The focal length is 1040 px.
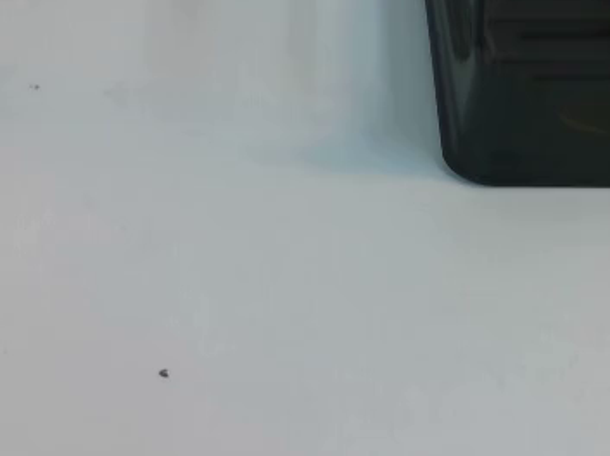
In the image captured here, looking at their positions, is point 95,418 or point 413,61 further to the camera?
point 413,61

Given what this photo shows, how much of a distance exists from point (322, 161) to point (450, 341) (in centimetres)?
9.7

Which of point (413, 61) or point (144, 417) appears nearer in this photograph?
point (144, 417)

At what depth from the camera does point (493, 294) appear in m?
0.321

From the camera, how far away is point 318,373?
0.986 feet

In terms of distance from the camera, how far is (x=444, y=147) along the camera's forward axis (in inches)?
14.83

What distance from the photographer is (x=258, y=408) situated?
11.51 inches

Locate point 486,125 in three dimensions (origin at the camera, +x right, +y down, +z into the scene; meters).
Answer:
(0.061, -0.035, 0.350)

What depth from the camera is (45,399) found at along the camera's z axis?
297 millimetres

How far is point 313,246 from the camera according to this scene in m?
0.342

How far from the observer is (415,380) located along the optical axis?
296 millimetres

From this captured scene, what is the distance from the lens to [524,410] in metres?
0.285

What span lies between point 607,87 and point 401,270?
0.091m

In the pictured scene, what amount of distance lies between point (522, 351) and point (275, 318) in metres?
0.075

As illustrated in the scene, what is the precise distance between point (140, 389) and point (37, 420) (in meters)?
0.029

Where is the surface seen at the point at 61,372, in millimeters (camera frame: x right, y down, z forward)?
(-70, 42, 305)

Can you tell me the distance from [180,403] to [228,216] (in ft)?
0.265

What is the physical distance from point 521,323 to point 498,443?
4.6cm

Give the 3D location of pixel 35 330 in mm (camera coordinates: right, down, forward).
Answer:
(-81, 31, 318)

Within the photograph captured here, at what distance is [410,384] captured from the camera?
0.295m
